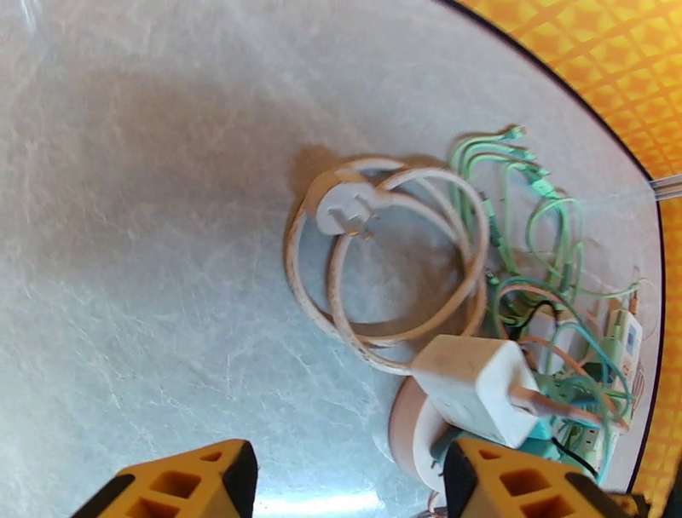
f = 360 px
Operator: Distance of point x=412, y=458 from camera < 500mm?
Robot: Yes.
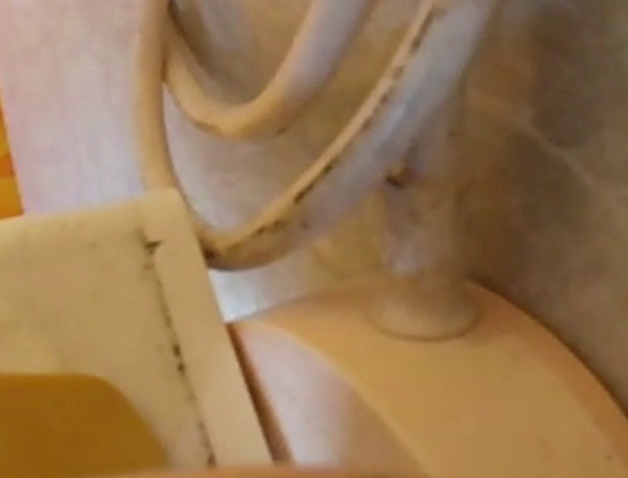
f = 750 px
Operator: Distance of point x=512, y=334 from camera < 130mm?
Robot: Yes.
